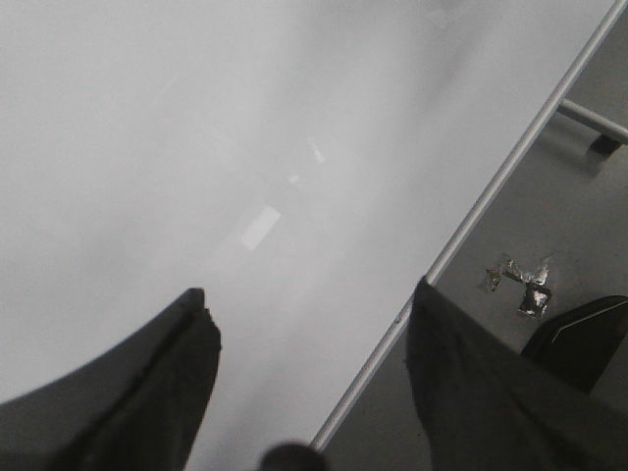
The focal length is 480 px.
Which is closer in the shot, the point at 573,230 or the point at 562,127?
the point at 573,230

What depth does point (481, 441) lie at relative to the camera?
0.081 m

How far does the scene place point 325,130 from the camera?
1.006 ft

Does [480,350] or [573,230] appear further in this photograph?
[573,230]

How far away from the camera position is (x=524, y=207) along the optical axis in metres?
1.137

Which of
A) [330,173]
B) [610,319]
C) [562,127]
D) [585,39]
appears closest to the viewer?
[330,173]

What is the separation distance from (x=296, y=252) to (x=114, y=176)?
0.430ft

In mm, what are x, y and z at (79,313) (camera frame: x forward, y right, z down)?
(245, -119, 50)

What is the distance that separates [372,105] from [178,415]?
0.266 m

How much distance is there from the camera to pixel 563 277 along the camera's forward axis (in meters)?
1.076

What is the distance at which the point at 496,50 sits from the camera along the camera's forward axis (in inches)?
14.96

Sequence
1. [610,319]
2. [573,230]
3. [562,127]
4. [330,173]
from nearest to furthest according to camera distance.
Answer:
[330,173]
[610,319]
[573,230]
[562,127]

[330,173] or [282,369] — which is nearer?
[330,173]

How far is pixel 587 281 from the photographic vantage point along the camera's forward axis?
1063 millimetres

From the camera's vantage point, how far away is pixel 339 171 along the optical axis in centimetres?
32.4

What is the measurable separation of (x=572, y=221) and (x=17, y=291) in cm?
114.6

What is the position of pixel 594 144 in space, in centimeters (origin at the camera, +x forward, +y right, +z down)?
(115.4, 66.4, -16.4)

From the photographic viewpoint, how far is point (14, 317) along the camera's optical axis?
0.227 meters

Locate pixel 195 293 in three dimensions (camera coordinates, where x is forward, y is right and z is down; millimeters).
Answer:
(108, -27, 18)

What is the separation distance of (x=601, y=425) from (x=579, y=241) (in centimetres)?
116.6

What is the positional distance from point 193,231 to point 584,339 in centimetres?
88.7

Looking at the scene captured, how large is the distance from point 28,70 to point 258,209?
5.44 inches

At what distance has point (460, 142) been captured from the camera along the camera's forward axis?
1.279 feet
